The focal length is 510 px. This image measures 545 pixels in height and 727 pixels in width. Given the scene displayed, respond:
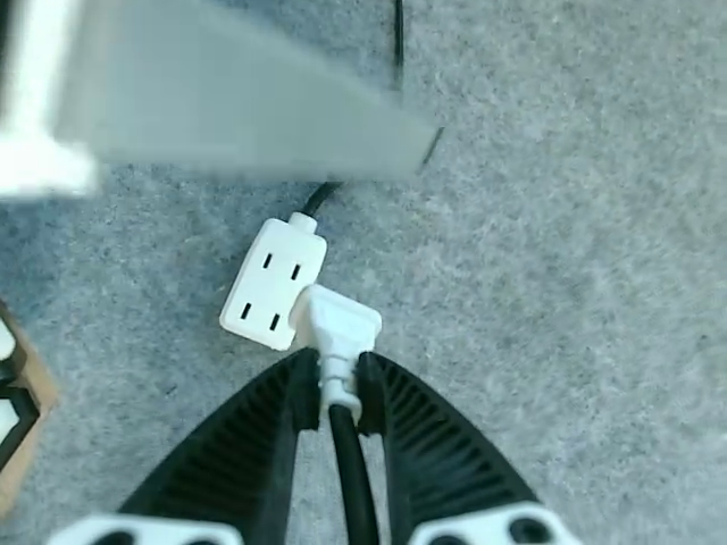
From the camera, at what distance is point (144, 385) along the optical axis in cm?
21.2

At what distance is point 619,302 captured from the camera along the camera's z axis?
9.99 inches

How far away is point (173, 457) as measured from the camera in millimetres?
90

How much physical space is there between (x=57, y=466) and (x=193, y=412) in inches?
2.14

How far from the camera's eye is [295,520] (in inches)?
8.36

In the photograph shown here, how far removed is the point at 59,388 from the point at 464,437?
0.595ft

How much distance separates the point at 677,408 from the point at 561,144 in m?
0.141

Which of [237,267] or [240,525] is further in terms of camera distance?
[237,267]

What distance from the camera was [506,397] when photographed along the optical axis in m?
0.236

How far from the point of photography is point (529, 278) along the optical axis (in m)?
0.248

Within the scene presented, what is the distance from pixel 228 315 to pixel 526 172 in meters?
0.159

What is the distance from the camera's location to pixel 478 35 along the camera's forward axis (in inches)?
10.44

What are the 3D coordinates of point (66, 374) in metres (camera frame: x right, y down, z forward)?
(-0.125, 0.041, 0.208)

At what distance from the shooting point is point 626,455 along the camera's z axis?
0.240 m

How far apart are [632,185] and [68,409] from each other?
0.922 feet

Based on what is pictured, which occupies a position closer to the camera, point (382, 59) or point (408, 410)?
point (408, 410)

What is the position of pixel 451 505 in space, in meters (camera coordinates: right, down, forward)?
(0.012, 0.037, 0.082)

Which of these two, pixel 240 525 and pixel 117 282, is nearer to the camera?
pixel 240 525

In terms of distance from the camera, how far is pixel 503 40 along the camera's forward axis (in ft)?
0.877

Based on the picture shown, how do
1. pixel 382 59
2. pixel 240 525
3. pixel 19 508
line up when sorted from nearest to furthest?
1. pixel 240 525
2. pixel 19 508
3. pixel 382 59

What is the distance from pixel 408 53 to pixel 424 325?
0.136 m

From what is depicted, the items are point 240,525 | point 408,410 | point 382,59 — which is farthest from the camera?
point 382,59

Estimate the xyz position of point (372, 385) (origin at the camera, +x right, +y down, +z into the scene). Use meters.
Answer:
(-0.001, 0.025, 0.116)
